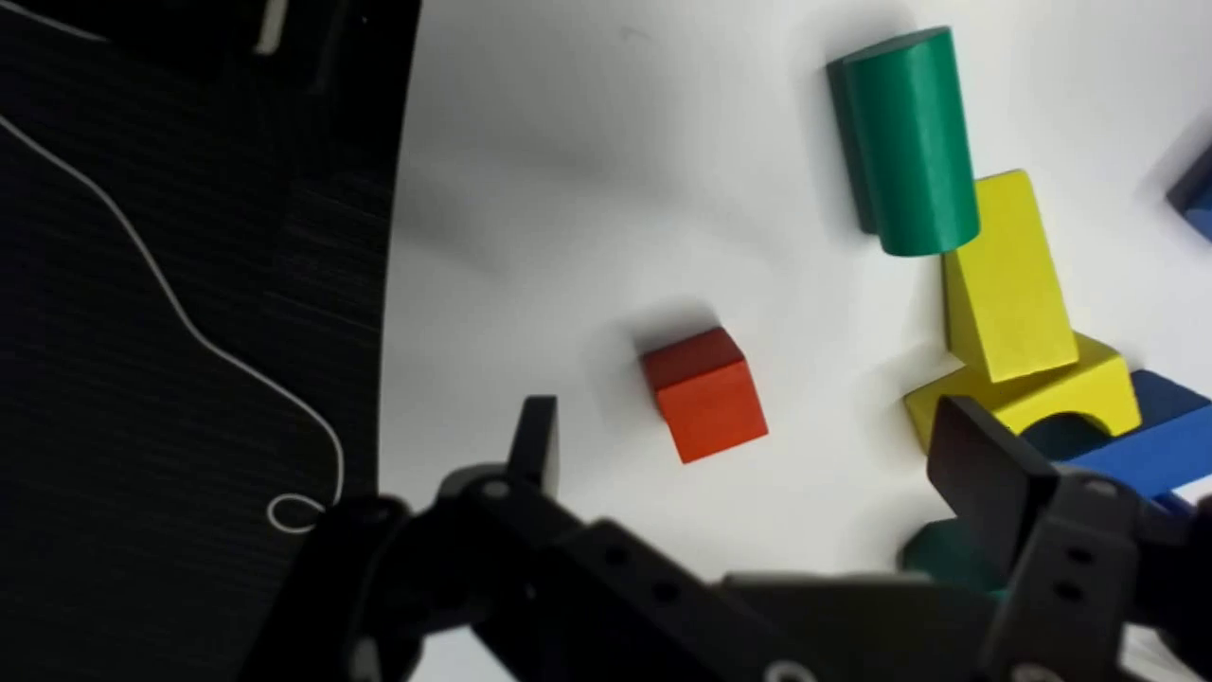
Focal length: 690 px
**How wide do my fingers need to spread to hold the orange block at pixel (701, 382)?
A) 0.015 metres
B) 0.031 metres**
B) 0.031 metres

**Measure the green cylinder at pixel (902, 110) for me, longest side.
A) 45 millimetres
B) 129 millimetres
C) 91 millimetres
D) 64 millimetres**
D) 64 millimetres

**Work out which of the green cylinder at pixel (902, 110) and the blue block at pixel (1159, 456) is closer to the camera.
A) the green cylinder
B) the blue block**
A) the green cylinder

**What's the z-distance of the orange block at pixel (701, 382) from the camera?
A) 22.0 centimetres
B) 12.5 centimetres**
A) 22.0 centimetres

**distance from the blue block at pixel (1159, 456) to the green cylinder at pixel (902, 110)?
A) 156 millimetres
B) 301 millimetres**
A) 156 millimetres

